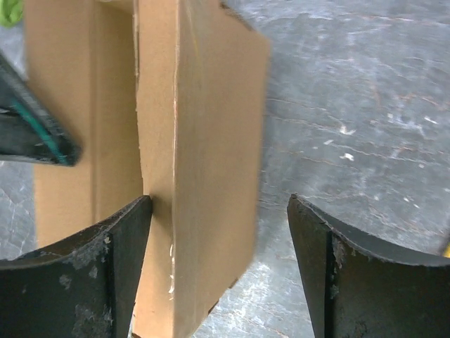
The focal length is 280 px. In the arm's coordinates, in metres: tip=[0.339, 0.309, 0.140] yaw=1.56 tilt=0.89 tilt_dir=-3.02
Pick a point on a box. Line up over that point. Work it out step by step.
Box: pixel (180, 63)
Going straight down, the gripper lands at: (231, 194)
Offset right in the image ~ -0.016 m
Offset up in the image ~ 0.070 m
Image right, in the arm's axes = (cos(yaw), sin(yaw)) = (cos(1.56), sin(1.56)) = (0.011, 1.000)
Image up, in the arm's axes = (-sin(yaw), cos(yaw)) = (-1.000, 0.011)
Move = offset right * image right + offset up * image up = -0.016 * (0.011, 1.000) + 0.070 * (-1.000, 0.011) = (-0.070, -0.015) m
New position = tip + move = (0.339, 0.309) + (-0.070, -0.015) = (0.269, 0.294) m
Distance to move = sqrt((-0.070)**2 + (-0.015)**2) = 0.072 m
Lined up before moving (within 0.02 m)? 0.072 >= 0.02, so no
